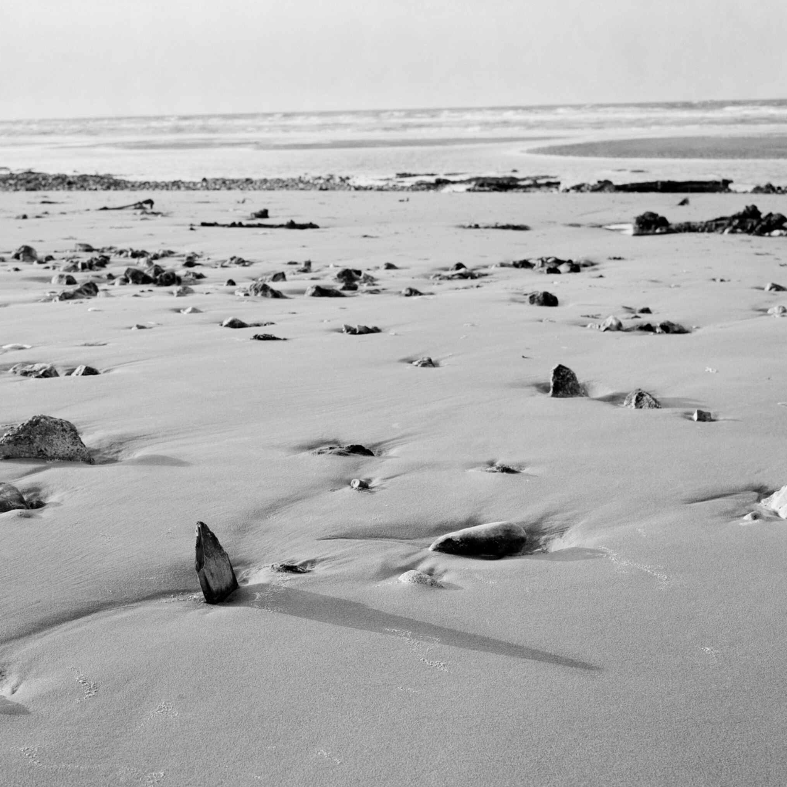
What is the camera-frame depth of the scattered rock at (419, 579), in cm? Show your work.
Edges: (398, 579), (440, 583)
True span across the view ≈ 8.3 cm
Span in the image = sqrt((440 - 398)^2 + (583 - 579)^2) = 42 px
Focal length ≈ 950 px
Depth = focal length * true span / span in the image = 950 * 8.3 / 42 = 187.7 cm
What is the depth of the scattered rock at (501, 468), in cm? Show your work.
Edges: (485, 467), (521, 470)
True span across the view ≈ 9.7 cm
Span in the image = sqrt((521 - 485)^2 + (470 - 467)^2) = 36 px
Depth = focal length * true span / span in the image = 950 * 9.7 / 36 = 256.0 cm
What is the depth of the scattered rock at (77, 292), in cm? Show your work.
Edges: (57, 299), (97, 286)
True span across the view ≈ 24.0 cm
Span in the image = sqrt((97 - 57)^2 + (299 - 286)^2) = 42 px
Depth = focal length * true span / span in the image = 950 * 24.0 / 42 = 542.9 cm
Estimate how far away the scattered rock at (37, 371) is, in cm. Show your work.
Edges: (9, 370), (57, 370)
True span across the view ≈ 17.6 cm
Span in the image = 57 - 9 = 48 px
Depth = focal length * true span / span in the image = 950 * 17.6 / 48 = 348.3 cm
